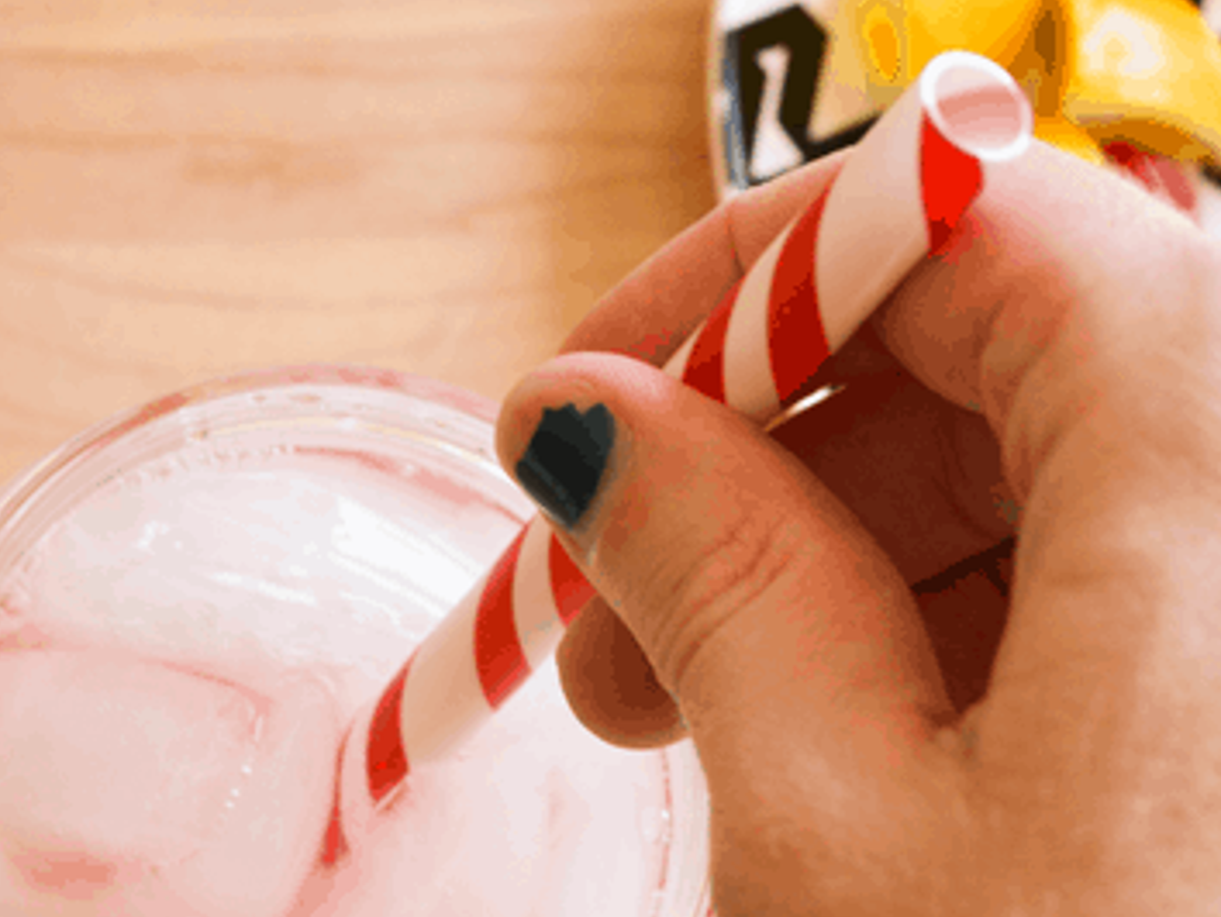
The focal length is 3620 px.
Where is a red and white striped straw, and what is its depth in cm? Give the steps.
Location: (729, 367)
Opposite edges: (329, 856), (1005, 77)
Apparent size = √((1005 − 329)² + (856 − 77)²) = 1031 px
Real size ≈ 7.4 cm
Distance = focal length × real size ÷ apparent size = 3620 × 7.4 ÷ 1031 = 26.0 cm
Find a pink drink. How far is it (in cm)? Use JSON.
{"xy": [205, 898], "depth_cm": 32.4}
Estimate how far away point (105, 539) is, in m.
0.33
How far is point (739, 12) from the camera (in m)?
0.38
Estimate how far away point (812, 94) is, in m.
0.38
